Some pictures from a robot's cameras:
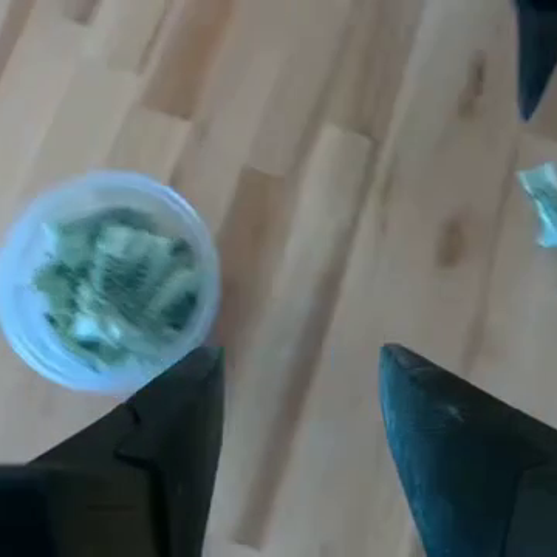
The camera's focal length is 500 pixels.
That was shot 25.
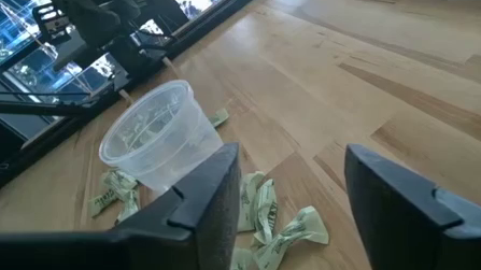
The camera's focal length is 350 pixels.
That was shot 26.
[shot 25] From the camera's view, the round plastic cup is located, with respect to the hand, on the left.
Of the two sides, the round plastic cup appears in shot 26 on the left.
